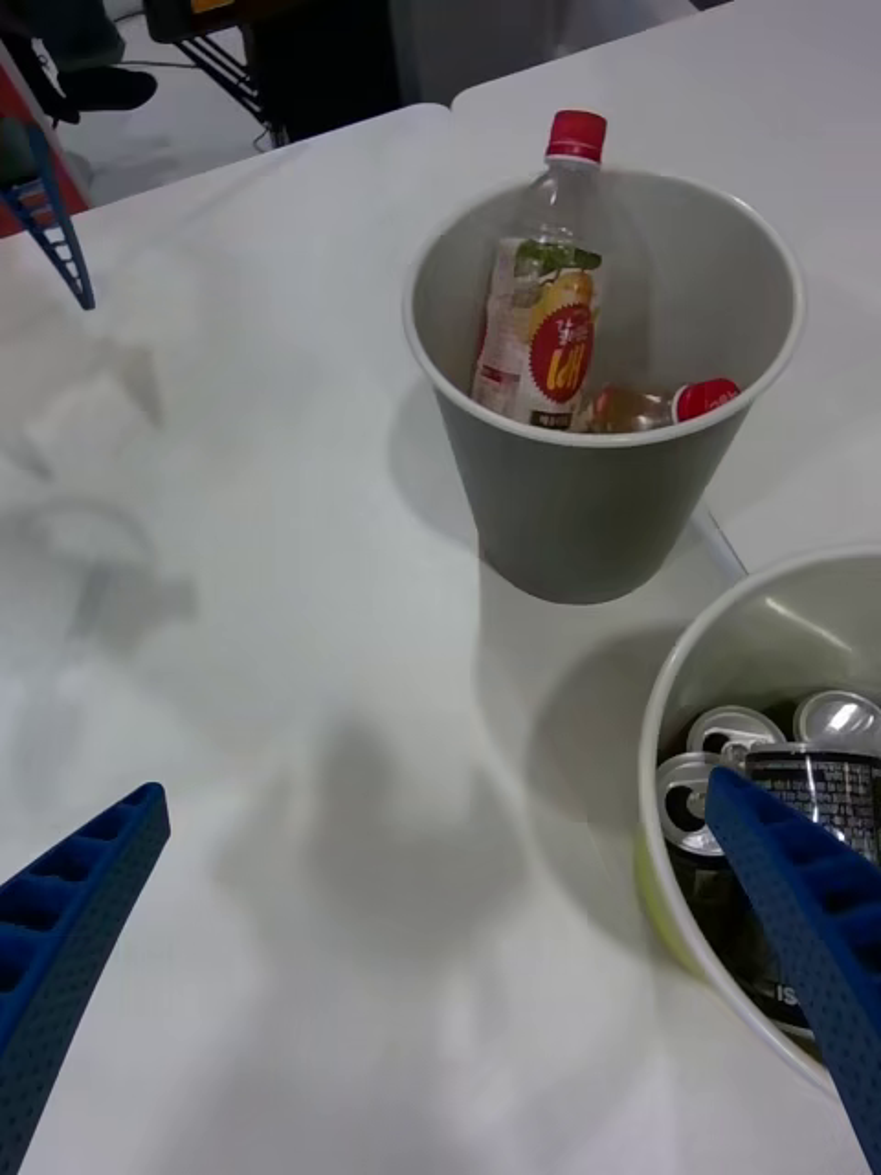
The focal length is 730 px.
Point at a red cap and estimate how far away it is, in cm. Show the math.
Pixel: (569, 133)
Edges: (551, 131), (603, 138)
Size in the image = √((603 − 551)² + (138 − 131)²) = 52 px
Physical size ≈ 2.9 cm
Depth = focal length × physical size ÷ size in the image = 730 × 2.9 ÷ 52 = 40.7 cm
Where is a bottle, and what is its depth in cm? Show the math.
Pixel: (546, 290)
Edges: (495, 258), (602, 276)
Size in the image = √((602 − 495)² + (276 − 258)²) = 109 px
Physical size ≈ 6.3 cm
Depth = focal length × physical size ÷ size in the image = 730 × 6.3 ÷ 109 = 42.2 cm
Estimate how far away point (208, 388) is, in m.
0.684
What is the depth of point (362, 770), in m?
0.506
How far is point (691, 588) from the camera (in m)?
0.543
